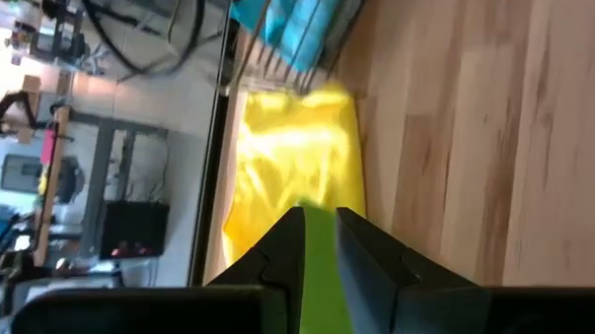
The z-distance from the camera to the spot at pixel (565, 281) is 19 centimeters.
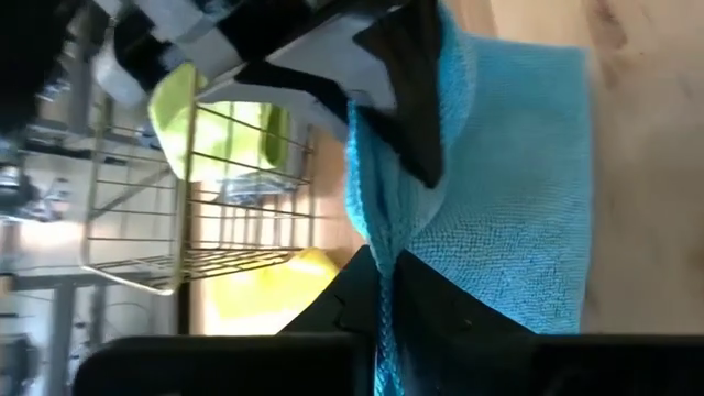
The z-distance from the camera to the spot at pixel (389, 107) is 12 centimeters.
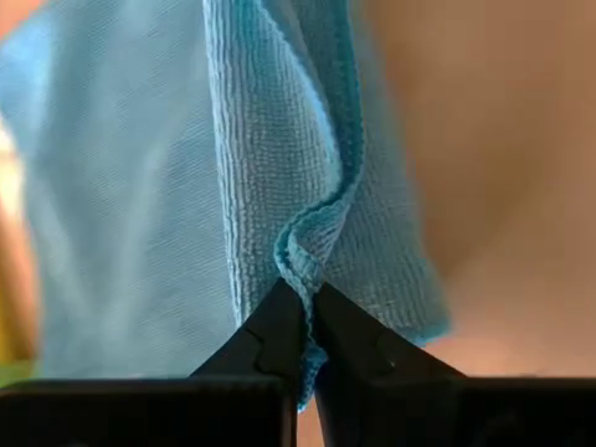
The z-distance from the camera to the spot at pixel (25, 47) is 20 centimeters.
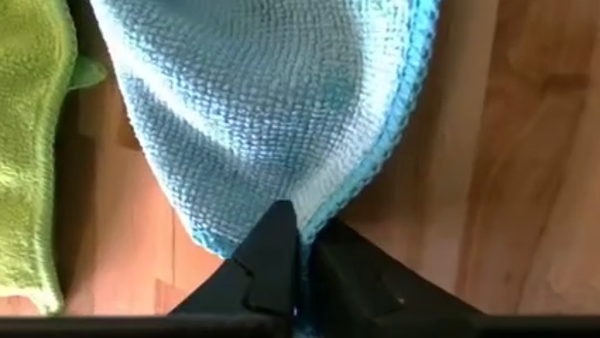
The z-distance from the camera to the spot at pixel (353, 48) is 9 centimeters.
